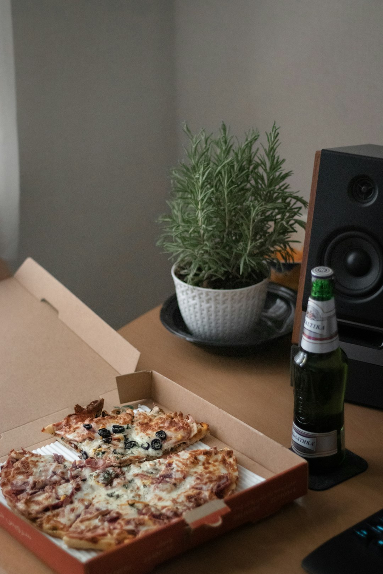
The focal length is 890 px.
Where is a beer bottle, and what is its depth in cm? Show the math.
Pixel: (318, 380)
Opposite edges: (318, 472), (320, 267)
Size in pixels = sqrt((320 - 318)^2 + (472 - 267)^2) = 205 px
Physical size ≈ 23.9 cm
Distance from the camera = focal length * physical size / size in pixels = 890 * 23.9 / 205 = 103.8 cm
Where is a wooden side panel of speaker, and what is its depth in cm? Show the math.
Pixel: (305, 253)
Opposite edges: (294, 342), (318, 151)
Size in pixels = sqrt((318 - 294)^2 + (342 - 151)^2) = 193 px
Physical size ≈ 26.4 cm
Distance from the camera = focal length * physical size / size in pixels = 890 * 26.4 / 193 = 121.7 cm
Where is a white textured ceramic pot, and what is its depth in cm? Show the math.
Pixel: (220, 309)
Opposite edges: (178, 306), (261, 312)
Size in pixels = sqrt((261 - 178)^2 + (312 - 306)^2) = 83 px
Physical size ≈ 12.1 cm
Distance from the camera = focal length * physical size / size in pixels = 890 * 12.1 / 83 = 129.7 cm
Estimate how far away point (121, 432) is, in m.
1.117
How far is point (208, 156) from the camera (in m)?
1.276
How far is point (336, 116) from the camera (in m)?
1.678
